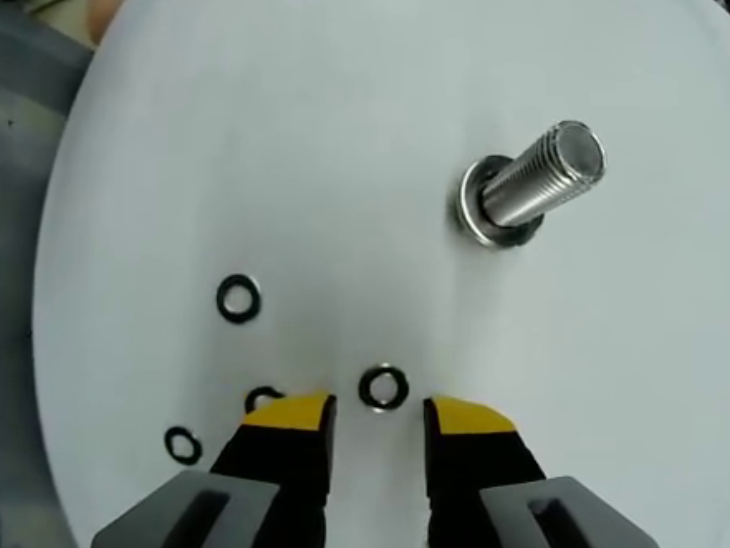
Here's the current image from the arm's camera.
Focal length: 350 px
Farther one, pixel (513, 495) or the washer at (383, 384)?
Answer:
the washer at (383, 384)
How far is pixel (232, 221) from the washer at (383, 384)?
Answer:
approx. 8.7 cm
How far away from the viewer does pixel (232, 221) sit?
Answer:
approx. 13.3 cm
